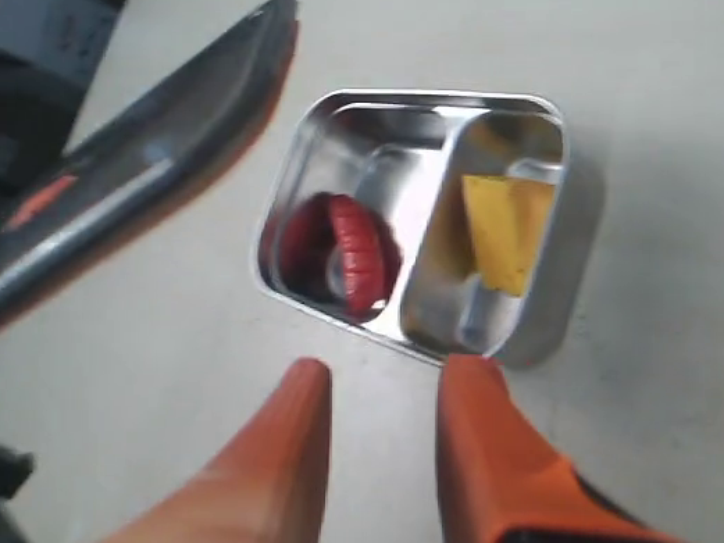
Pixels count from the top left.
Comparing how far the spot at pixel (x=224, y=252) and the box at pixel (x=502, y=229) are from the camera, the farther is the spot at pixel (x=224, y=252).
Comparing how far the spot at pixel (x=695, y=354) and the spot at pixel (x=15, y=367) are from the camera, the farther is the spot at pixel (x=15, y=367).
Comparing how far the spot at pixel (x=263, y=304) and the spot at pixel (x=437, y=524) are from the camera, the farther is the spot at pixel (x=263, y=304).
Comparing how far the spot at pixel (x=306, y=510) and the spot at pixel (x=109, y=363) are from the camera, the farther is the spot at pixel (x=109, y=363).
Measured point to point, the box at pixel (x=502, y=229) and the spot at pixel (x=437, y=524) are 0.166 m apart.
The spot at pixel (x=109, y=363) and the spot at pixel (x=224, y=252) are 0.184 m apart.
